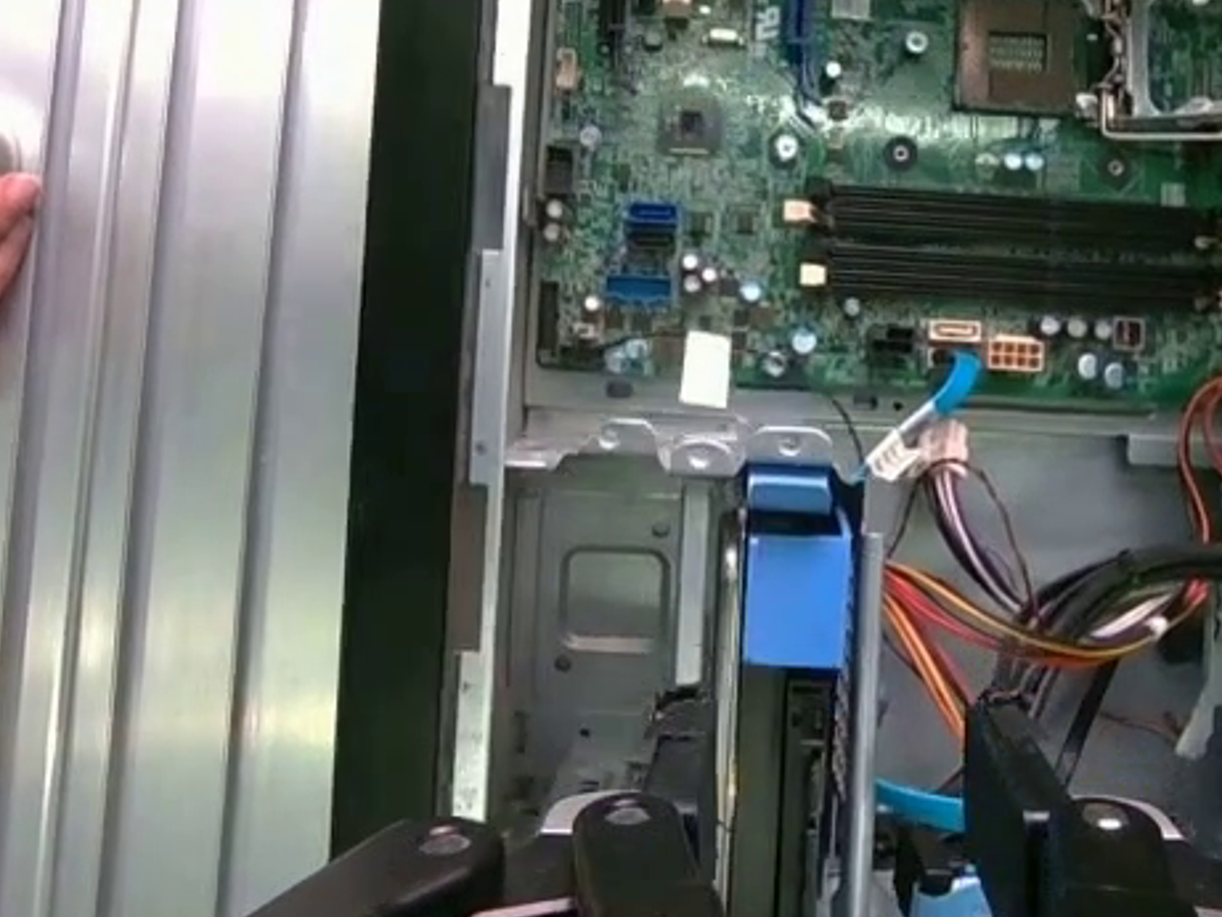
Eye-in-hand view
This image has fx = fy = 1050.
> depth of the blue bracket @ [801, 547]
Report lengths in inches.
About 8.5 in.
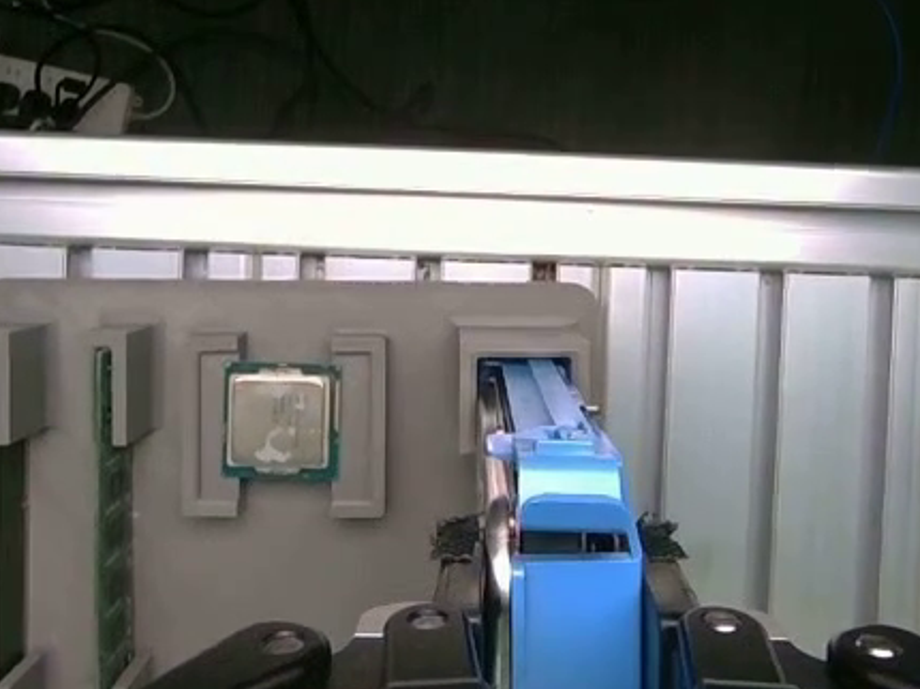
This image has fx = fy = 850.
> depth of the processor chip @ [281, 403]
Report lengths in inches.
About 10.7 in.
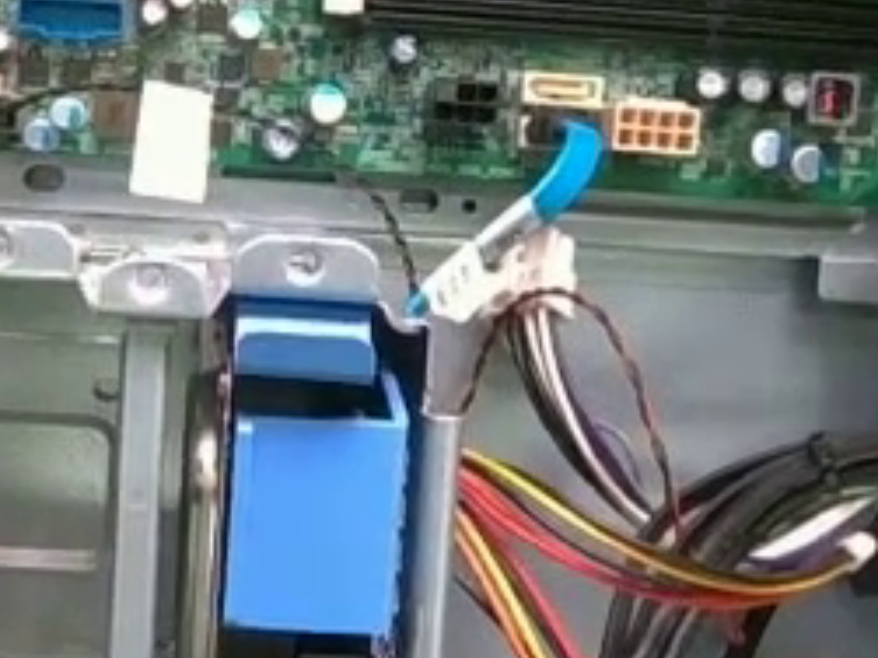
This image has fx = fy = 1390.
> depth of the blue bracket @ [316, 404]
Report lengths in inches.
About 6.7 in.
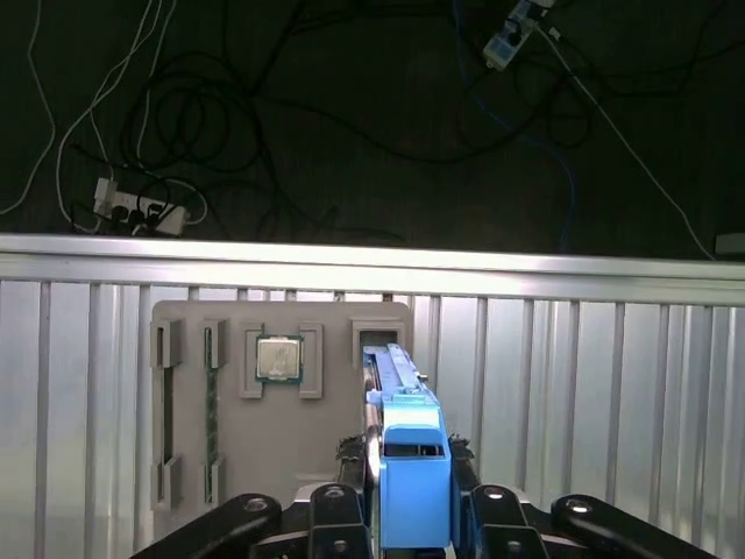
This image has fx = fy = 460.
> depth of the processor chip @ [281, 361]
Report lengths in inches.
About 14.2 in.
